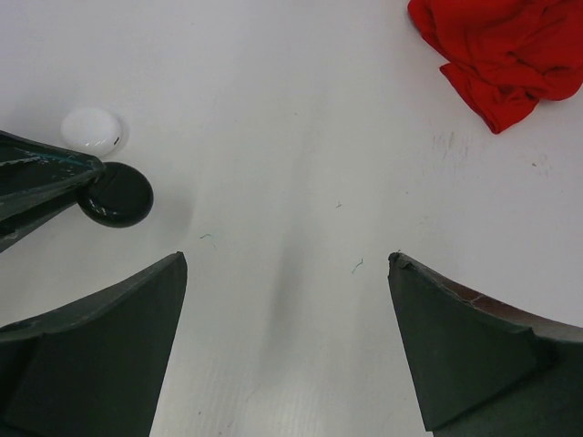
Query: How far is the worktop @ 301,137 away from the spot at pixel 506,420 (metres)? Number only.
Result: 0.309
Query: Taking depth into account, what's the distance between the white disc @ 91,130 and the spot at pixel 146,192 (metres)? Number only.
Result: 0.108
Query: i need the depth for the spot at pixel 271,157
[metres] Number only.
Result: 0.341
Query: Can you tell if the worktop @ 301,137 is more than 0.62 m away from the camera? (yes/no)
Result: no
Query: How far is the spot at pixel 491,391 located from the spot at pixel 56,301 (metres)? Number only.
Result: 0.301
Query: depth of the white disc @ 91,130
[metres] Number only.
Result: 0.308
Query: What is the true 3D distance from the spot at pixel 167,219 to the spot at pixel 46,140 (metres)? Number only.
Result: 0.136
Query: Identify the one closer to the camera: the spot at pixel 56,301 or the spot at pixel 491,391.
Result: spot at pixel 491,391
